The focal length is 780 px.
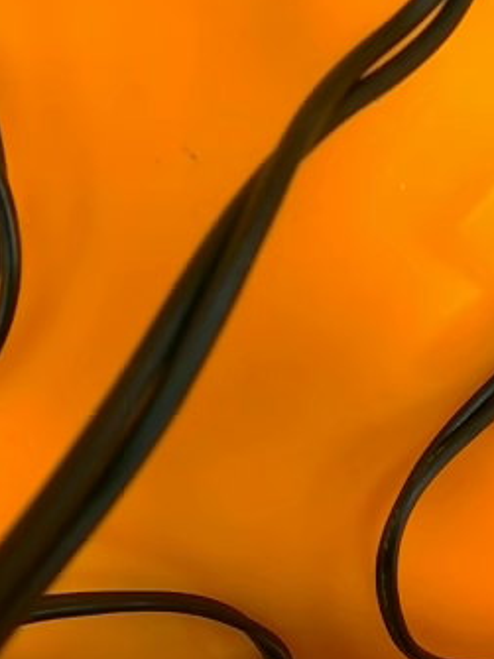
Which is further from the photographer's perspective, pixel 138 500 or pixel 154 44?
pixel 138 500

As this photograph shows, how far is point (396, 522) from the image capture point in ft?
0.280

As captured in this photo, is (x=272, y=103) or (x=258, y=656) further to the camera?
(x=258, y=656)

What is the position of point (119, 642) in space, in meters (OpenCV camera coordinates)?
(-0.016, 0.040, 0.095)

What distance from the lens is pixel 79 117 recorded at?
6.6 cm

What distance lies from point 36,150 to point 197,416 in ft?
0.104

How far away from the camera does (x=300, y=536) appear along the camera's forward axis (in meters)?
0.092

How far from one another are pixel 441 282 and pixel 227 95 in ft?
0.095

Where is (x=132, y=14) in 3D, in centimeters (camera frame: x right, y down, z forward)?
(-0.9, -2.5, 6.4)

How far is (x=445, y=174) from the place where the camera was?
0.075 m

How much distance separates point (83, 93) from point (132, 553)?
0.051 m

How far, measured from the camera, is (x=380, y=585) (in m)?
0.089

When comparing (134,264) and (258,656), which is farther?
(258,656)

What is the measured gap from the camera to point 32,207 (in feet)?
0.225

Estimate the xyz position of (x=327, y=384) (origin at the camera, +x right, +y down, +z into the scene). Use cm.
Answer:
(0.9, 0.6, 8.3)

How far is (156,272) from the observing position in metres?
0.074

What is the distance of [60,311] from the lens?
7.3 centimetres

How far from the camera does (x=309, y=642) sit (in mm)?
101
